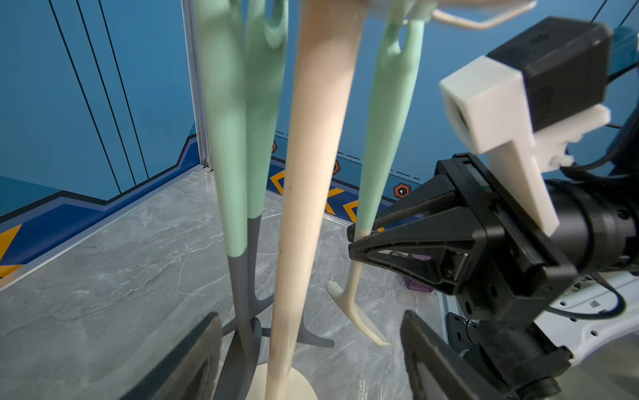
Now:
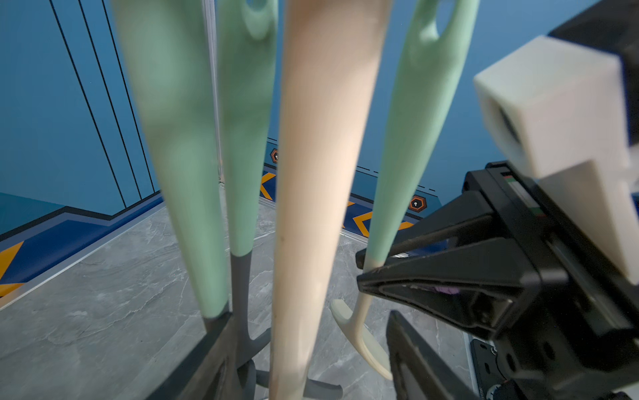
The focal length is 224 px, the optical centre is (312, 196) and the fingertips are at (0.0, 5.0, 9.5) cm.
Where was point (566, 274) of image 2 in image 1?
[504, 230]
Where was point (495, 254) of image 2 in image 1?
[455, 218]
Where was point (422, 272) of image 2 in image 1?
[401, 236]
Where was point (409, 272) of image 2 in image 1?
[391, 237]
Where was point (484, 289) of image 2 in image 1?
[447, 246]
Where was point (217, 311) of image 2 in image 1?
[241, 252]
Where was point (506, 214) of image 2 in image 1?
[465, 190]
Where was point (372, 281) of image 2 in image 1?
[361, 248]
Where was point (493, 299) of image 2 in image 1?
[454, 255]
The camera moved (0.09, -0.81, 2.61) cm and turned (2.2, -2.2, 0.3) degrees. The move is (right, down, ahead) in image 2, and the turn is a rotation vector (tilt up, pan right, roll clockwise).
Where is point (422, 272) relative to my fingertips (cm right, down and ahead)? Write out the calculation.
Match in image 1: (401, 236)
Lens distortion: small
With the camera's turn undone = (401, 236) rotated by (-2.2, 2.2, -0.3) degrees = (412, 245)
Disparity in y = 245 - 272 = -27 px
Pixels from centre = 245 - 196 = 49 px
Depth = (focal length * move down - pixels from centre * move ahead) / disparity = (224 * (-0.81) - 49 * 2.61) / (-27) = (-181.44 - 127.89) / (-27) = -309.33 / (-27) = 11.5 cm
Right of the camera: about 5.6 cm
Down from the camera: about 3.6 cm
From the fingertips = (right, down, depth) - fingertips = (5.6, 3.6, 11.5) - (0.0, 5.0, 9.5) = (5.6, -1.4, 2.0) cm
Between the fingers? no
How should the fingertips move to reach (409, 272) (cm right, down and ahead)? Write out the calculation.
Match in image 1: (391, 237)
Lens distortion: small
With the camera's turn undone = (391, 237) rotated by (-2.2, 2.2, -0.3) degrees = (402, 246)
Disparity in y = 246 - 272 = -26 px
Pixels from centre = 246 - 196 = 50 px
Depth = (focal length * move down - pixels from centre * move ahead) / disparity = (224 * (-0.81) - 50 * 2.61) / (-26) = (-181.44 - 130.5) / (-26) = -311.94 / (-26) = 12.0 cm
Right of the camera: about 5.2 cm
Down from the camera: about 3.8 cm
From the fingertips = (right, down, depth) - fingertips = (5.2, 3.8, 12.0) - (0.0, 5.0, 9.5) = (5.2, -1.2, 2.5) cm
Between the fingers? no
